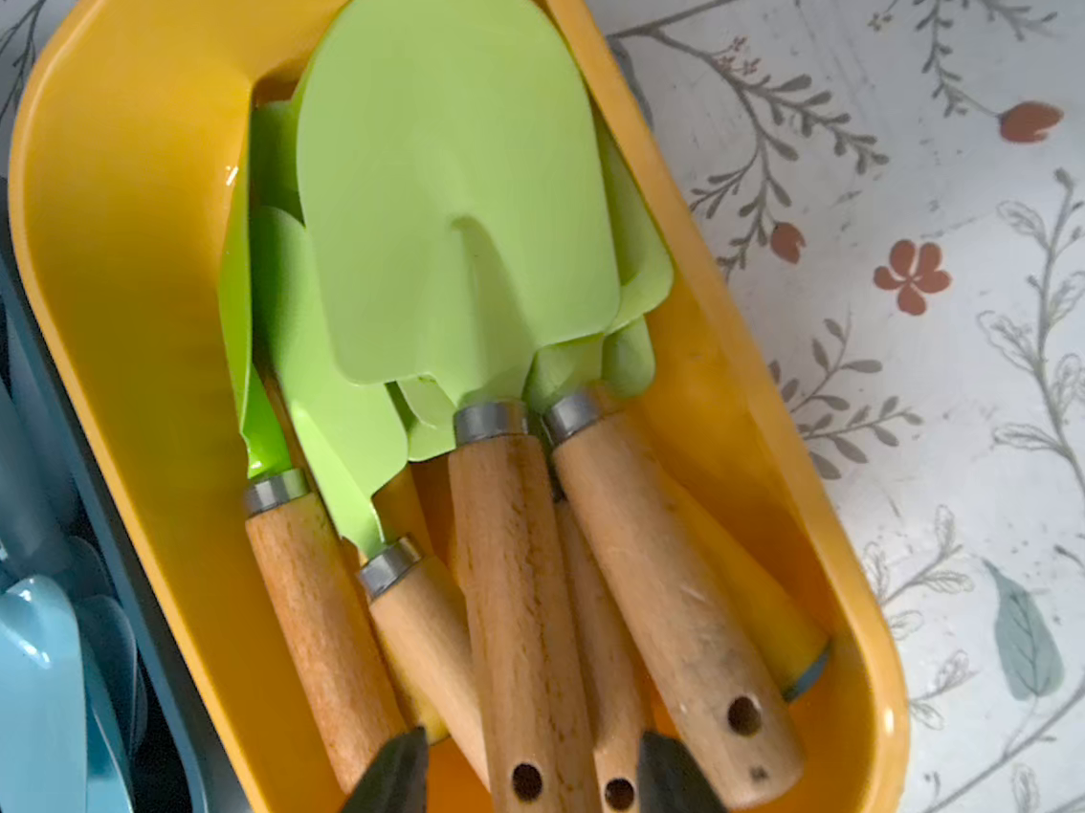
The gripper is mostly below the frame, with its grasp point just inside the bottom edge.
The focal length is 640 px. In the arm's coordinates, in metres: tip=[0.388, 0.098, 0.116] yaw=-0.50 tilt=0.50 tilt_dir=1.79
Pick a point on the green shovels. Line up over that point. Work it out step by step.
Green shovels: at (453, 182)
Where the gripper would land: (621, 627)
Offset right in the image: about -0.042 m
Offset up in the image: about 0.093 m
Image right, in the arm's axes = (cos(yaw), sin(yaw)) = (cos(-0.50), sin(-0.50)) = (0.878, -0.479)
Image up, in the arm's axes = (-sin(yaw), cos(yaw)) = (0.479, 0.878)
Move = offset right * image right + offset up * image up = -0.042 * (0.878, -0.479) + 0.093 * (0.479, 0.878) = (0.008, 0.102) m
New position = tip + move = (0.388, 0.098) + (0.008, 0.102) = (0.396, 0.200) m
Distance to move = sqrt(0.008^2 + 0.102^2) = 0.102 m
Lined up to begin with (within 0.02 m)? 0.102 >= 0.02, so no
